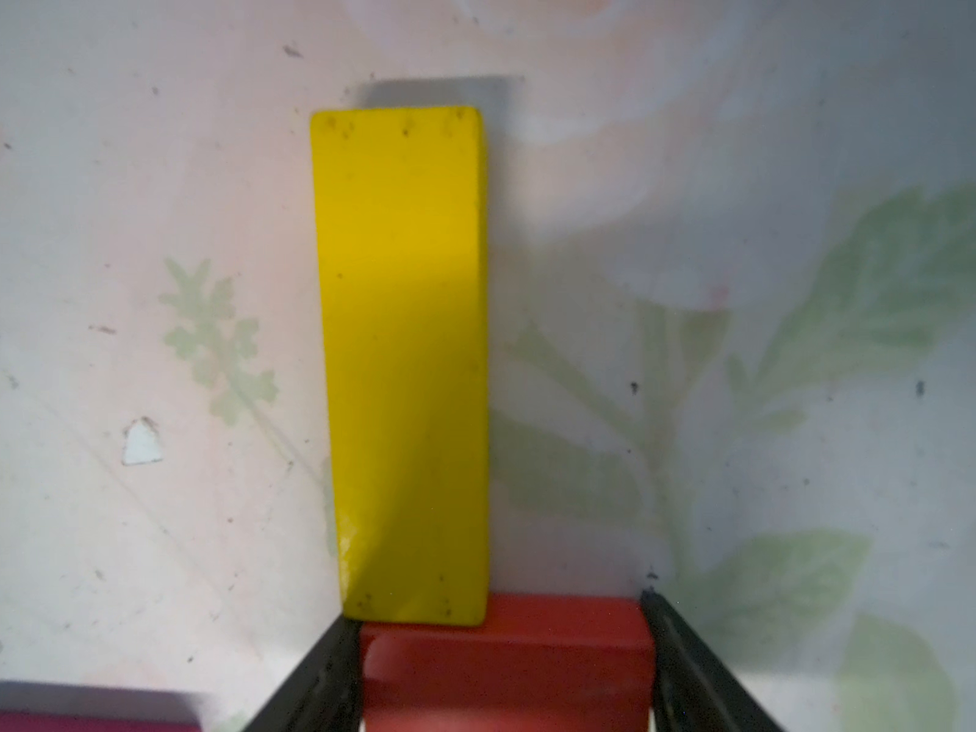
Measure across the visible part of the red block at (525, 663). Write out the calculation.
Real size ≈ 5.8 cm
Opposite edges: (363, 663), (654, 663)
Size in the image = 654 − 363 = 291 px
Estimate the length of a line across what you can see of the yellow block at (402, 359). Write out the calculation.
Real size ≈ 8.9 cm
Opposite edges: (396, 109), (410, 621)
Size in the image = √((410 − 396)² + (621 − 109)²) = 512 px
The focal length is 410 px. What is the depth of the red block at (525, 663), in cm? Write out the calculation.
Depth = focal length × real size / size in the image = 410 × 5.8 / 291 = 8.2 cm
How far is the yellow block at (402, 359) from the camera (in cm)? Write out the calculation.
Depth = focal length × real size / size in the image = 410 × 8.9 / 512 = 7.1 cm
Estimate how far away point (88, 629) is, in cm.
10.6
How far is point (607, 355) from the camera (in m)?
0.087
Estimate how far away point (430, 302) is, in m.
0.075
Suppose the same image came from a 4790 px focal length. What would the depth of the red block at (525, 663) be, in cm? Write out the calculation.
Depth = focal length × real size / size in the image = 4790 × 5.8 / 291 = 95.5 cm
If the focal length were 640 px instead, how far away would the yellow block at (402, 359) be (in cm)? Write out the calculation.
Depth = focal length × real size / size in the image = 640 × 8.9 / 512 = 11.1 cm
